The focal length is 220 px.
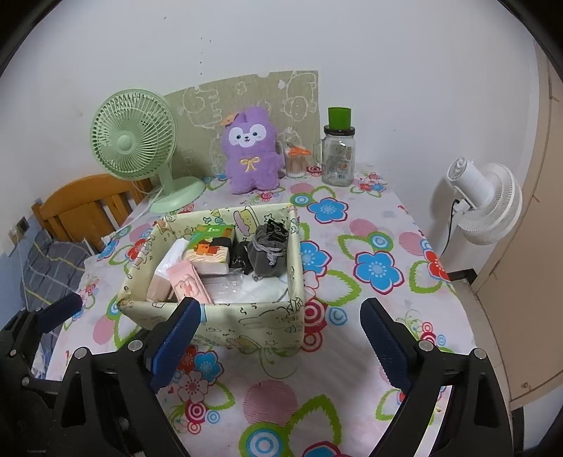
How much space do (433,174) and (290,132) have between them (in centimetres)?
51.5

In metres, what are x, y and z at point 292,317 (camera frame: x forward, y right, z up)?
(0.176, 0.011, -0.065)

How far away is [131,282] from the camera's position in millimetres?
202

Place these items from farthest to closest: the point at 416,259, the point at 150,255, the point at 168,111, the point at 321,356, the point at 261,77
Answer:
the point at 261,77, the point at 168,111, the point at 416,259, the point at 150,255, the point at 321,356

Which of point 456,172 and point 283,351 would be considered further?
point 456,172

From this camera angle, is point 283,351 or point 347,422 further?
point 283,351

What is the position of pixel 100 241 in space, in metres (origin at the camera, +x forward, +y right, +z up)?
(0.758, -0.840, -0.002)

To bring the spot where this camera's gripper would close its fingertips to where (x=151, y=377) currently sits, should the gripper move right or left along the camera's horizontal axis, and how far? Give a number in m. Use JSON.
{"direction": "left", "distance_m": 0.049}

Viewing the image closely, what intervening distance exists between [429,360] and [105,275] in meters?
0.505

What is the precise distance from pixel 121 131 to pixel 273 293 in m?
0.419

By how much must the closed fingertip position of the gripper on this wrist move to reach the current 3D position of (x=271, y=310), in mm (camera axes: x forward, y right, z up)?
(38, -8, -20)

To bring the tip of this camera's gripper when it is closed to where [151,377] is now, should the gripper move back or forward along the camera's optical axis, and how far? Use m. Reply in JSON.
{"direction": "back", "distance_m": 0.072}

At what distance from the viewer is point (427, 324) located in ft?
0.725

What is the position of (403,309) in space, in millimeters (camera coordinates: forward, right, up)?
(246, 166, -91)

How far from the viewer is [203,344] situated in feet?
0.745

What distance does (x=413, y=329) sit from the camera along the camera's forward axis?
22.1cm

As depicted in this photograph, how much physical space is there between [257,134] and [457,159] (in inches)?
23.28

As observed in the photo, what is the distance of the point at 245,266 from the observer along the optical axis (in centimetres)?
27.1

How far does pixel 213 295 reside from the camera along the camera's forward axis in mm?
236

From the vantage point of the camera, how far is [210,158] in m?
0.590

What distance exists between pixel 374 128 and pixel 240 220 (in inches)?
19.41

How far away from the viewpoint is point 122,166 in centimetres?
35.7

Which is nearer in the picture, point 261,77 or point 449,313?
point 449,313

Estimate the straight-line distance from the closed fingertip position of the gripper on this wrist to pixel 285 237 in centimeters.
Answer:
12.1

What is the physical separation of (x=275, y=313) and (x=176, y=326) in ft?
0.321

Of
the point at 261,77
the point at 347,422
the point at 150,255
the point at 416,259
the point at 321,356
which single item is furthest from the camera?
the point at 261,77

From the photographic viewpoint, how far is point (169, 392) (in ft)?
0.613
